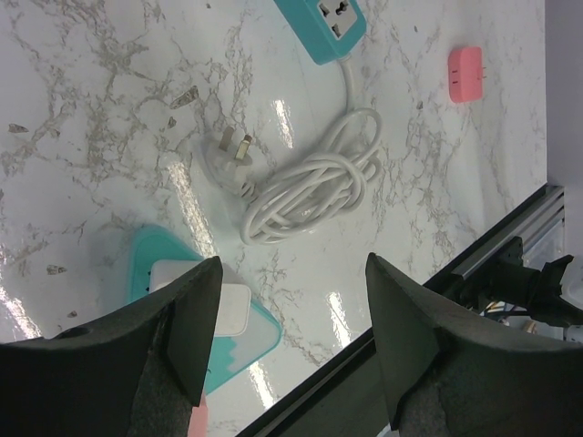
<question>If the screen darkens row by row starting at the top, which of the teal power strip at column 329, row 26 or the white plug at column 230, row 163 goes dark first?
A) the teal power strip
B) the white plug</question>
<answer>A)</answer>
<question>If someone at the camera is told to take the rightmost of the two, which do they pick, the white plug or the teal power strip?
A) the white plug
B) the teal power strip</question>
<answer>B)</answer>
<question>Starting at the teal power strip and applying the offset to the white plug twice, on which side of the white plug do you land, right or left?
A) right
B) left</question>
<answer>B)</answer>
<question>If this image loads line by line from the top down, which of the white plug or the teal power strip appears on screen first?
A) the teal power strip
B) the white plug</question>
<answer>A)</answer>
